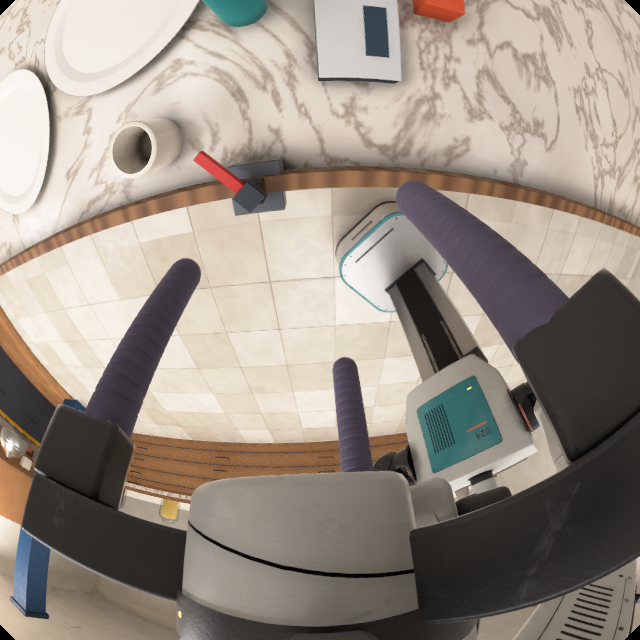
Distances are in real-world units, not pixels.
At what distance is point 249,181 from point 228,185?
3.2 cm

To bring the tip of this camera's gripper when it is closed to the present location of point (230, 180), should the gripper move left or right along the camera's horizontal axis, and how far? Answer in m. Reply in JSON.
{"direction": "left", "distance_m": 0.126}

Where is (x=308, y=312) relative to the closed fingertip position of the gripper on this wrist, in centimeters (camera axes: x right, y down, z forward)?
(-7.4, -3.1, 165.3)

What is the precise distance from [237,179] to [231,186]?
1.4 cm

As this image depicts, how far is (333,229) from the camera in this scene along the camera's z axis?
4.630 ft

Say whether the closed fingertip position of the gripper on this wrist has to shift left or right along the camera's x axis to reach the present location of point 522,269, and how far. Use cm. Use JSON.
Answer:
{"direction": "right", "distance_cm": 4.4}

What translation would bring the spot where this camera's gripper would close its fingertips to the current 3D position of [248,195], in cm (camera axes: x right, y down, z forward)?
(-10.0, -16.1, 21.0)

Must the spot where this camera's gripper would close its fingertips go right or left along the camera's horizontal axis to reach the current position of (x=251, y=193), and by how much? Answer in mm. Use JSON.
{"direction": "left", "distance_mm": 95}

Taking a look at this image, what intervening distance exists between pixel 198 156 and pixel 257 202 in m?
0.116

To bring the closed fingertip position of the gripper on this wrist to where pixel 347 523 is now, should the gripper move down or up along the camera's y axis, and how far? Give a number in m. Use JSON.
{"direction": "down", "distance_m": 0.050}

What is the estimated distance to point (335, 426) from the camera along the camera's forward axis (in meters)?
2.930

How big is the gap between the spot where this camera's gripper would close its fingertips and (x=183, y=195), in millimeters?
391

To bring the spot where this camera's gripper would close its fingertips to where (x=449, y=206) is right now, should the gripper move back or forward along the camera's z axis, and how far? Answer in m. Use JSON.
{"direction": "back", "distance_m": 0.070}

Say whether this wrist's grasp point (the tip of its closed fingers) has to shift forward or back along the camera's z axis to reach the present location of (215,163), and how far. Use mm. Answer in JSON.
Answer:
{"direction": "forward", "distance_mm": 176}

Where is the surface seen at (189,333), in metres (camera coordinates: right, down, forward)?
(-0.999, 0.103, 1.871)

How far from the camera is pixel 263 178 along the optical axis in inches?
14.95

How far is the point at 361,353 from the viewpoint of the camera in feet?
6.866

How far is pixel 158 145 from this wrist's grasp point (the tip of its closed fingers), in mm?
371

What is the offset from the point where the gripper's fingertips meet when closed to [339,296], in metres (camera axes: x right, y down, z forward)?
(0.130, -0.132, 1.577)

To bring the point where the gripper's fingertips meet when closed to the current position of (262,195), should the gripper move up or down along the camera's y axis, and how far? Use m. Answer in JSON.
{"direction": "up", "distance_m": 0.161}
